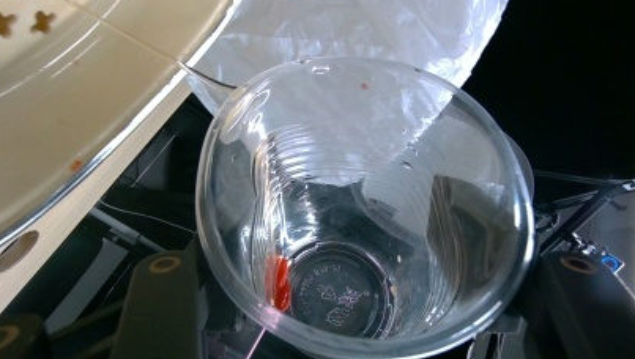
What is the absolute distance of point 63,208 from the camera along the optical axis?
349 mm

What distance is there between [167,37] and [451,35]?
268 millimetres

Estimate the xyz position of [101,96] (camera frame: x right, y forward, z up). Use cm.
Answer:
(-10.8, 17.1, 4.2)

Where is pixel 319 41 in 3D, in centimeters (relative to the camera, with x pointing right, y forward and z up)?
(0.2, 37.2, 15.0)

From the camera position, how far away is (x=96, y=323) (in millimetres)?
63

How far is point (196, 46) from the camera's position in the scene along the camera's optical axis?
204 mm

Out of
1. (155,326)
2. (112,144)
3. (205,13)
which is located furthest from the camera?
(205,13)

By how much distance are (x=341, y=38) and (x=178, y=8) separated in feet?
0.67

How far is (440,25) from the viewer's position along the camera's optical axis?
0.34 meters

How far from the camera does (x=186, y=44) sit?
20.2cm

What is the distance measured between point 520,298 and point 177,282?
0.07 meters

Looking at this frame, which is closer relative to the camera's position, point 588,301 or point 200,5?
point 588,301

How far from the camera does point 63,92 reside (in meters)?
0.17

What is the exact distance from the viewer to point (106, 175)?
1.277 ft

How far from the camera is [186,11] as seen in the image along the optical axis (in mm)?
209

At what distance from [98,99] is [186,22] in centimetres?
7.3

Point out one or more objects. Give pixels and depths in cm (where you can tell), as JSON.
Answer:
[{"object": "cup", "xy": [363, 218]}, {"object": "bin bag", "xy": [363, 29], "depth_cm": 36.8}]

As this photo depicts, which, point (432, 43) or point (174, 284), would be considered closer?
point (174, 284)
